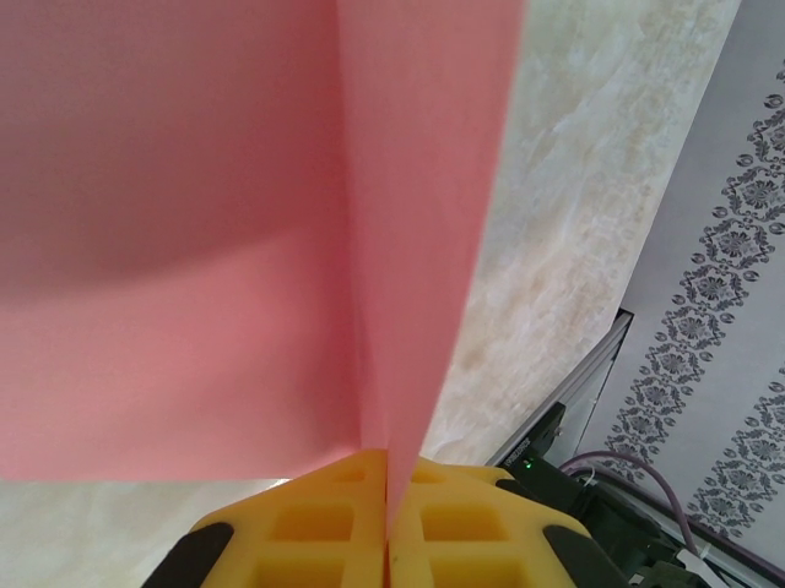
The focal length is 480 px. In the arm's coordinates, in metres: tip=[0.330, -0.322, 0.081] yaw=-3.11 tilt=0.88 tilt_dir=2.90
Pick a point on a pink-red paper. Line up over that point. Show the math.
Pink-red paper: at (184, 245)
Where the gripper would land: (204, 330)
Offset right in the image: about 0.002 m
Offset up in the image: about 0.025 m
Image right, in the arm's axes = (cos(yaw), sin(yaw)) = (cos(-3.11), sin(-3.11)) = (-1.000, -0.032)
Image up, in the arm's axes = (-sin(yaw), cos(yaw)) = (0.032, -1.000)
Move = offset right * image right + offset up * image up = 0.002 * (-1.000, -0.032) + 0.025 * (0.032, -1.000) = (-0.001, -0.025) m
Target = tip + move = (0.330, -0.322) + (-0.001, -0.025) = (0.329, -0.347) m
Distance to move = sqrt((-0.001)^2 + (-0.025)^2) = 0.025 m
Already lined up (within 0.02 m)? 0.025 >= 0.02, so no
